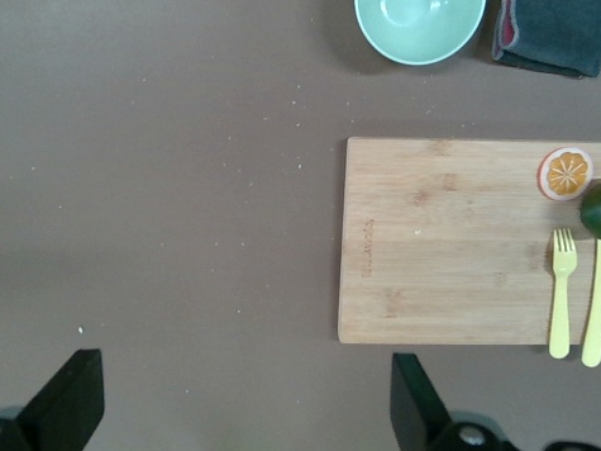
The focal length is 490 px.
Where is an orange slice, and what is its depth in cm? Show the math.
Location: (566, 170)
Edges: (539, 173), (592, 173)
Span in pixels = 592 - 539 = 53 px
Real span: about 5.7 cm
Distance from the camera = focal length * real span / span in pixels = 490 * 5.7 / 53 = 52.7 cm
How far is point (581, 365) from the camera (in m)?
0.589
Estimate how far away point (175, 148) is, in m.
0.526
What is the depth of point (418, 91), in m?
0.513
